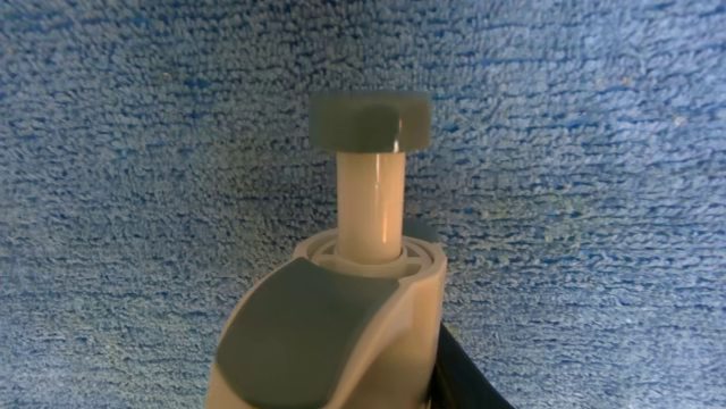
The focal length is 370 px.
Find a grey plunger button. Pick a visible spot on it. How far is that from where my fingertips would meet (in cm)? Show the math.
Where the fingertips would meet: pixel (356, 342), depth ≈ 9.6 cm
Grey plunger button: pixel (377, 120), depth ≈ 6.3 cm
Forward = object depth - fingertip depth = 6.3 - 9.6 = -3.3 cm
Right of the fingertips ≈ 0.3 cm
Down from the fingertips ≈ -5.0 cm
Total distance = √(forward² + right² + down²) = √((-3.3)² + 0.3² + (-5.0)²) = 6.0 cm
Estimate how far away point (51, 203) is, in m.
0.11
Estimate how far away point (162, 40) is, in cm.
8.5
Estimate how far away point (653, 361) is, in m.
0.11
